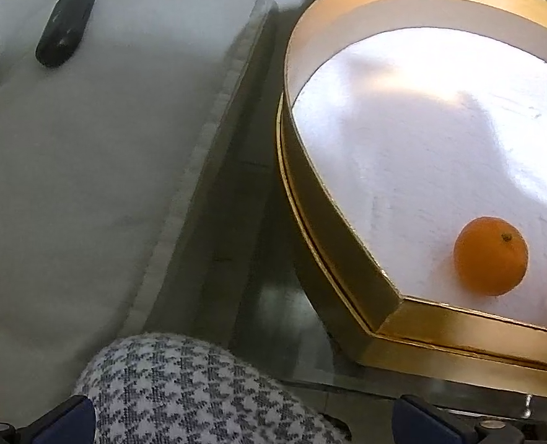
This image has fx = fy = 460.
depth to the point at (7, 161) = 301 mm
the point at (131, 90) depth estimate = 323 mm
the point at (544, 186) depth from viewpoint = 302 mm
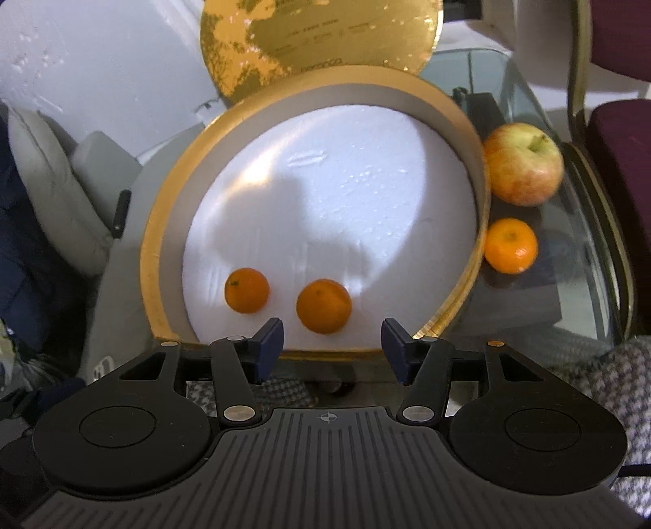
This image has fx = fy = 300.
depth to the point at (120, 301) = 403 mm
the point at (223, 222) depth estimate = 368 mm
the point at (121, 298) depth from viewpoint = 403 mm
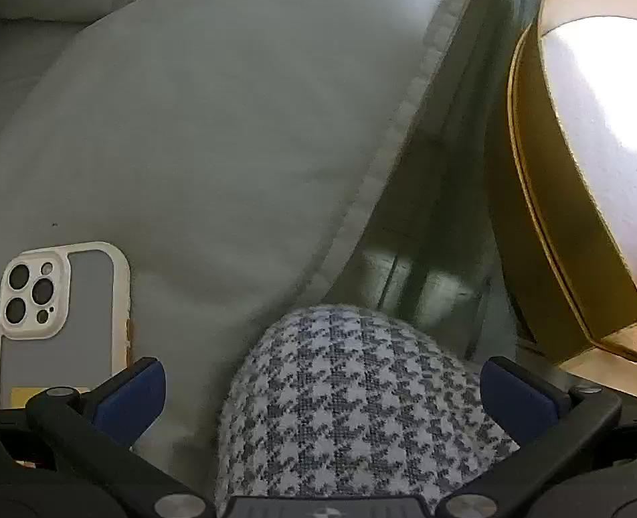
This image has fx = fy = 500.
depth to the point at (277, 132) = 272 mm
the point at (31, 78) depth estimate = 383 mm
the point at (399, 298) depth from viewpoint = 302 mm
